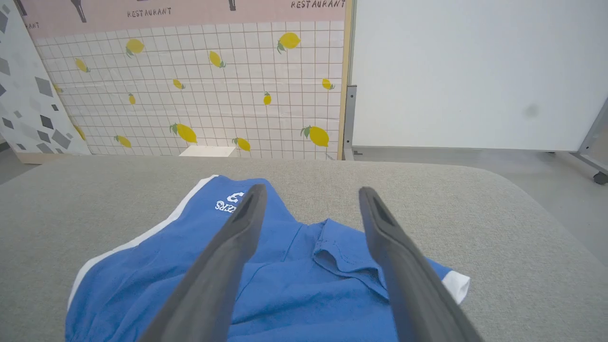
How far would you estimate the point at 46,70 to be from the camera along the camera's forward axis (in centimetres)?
93.0

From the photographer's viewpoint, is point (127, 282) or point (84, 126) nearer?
point (127, 282)

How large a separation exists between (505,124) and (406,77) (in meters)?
0.520

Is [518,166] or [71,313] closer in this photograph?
[71,313]

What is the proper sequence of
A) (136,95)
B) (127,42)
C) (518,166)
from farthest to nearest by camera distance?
(518,166), (136,95), (127,42)

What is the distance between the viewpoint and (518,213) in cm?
35.2

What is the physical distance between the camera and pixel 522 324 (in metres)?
0.214

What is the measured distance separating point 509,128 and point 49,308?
1498mm

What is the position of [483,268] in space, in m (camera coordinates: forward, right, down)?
(0.265, 0.207, 0.114)

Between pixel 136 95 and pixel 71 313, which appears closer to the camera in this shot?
pixel 71 313

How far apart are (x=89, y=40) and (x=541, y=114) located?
1896mm

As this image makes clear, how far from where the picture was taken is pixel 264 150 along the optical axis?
1.037 meters

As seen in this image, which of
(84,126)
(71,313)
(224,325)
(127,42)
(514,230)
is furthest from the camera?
(84,126)

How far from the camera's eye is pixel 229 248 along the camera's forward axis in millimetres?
74

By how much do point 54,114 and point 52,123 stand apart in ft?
0.204

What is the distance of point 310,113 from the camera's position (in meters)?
0.927

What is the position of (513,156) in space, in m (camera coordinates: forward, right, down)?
(1.231, 1.125, -0.076)

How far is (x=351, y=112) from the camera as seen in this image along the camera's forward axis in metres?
1.054

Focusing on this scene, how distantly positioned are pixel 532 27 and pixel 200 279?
1.313 m

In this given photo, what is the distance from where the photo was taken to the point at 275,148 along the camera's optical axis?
3.367 ft

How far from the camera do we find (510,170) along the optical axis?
1137 mm

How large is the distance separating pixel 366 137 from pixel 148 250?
1.033m

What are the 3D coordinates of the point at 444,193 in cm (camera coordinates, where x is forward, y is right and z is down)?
(38.7, 23.3, 3.9)
